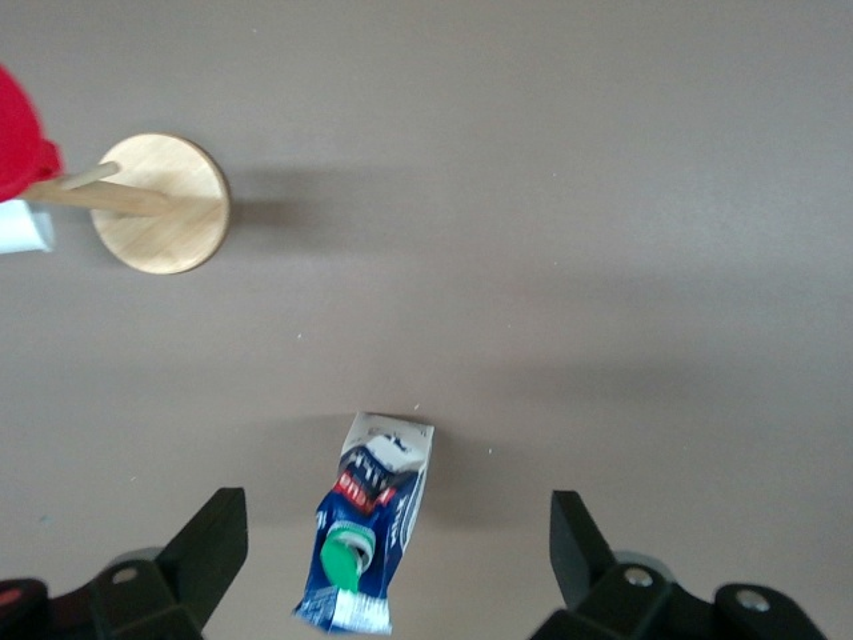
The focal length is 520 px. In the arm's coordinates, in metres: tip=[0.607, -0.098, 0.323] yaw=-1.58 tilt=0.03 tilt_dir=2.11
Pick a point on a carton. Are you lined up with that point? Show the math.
Carton: pixel (367, 523)
Going straight down, the gripper lands at: (430, 355)
Error right in the picture ≈ -0.034 m
Error up in the picture ≈ -0.076 m
Picture right, in the arm's axes = (cos(yaw), sin(yaw)) = (cos(-1.58), sin(-1.58)) = (-0.009, -1.000)
Picture up, in the arm's axes = (-sin(yaw), cos(yaw)) = (1.000, -0.009)
Move = error right * picture right + error up * picture up = -0.034 * (-0.009, -1.000) + (-0.076) * (1.000, -0.009) = (-0.076, 0.035) m
New position = tip + move = (0.607, -0.098) + (-0.076, 0.035) = (0.531, -0.063) m
Distance to move = sqrt((-0.076)^2 + 0.035^2) = 0.084 m
Lined up (within 0.02 m)? 0.084 >= 0.02, so no
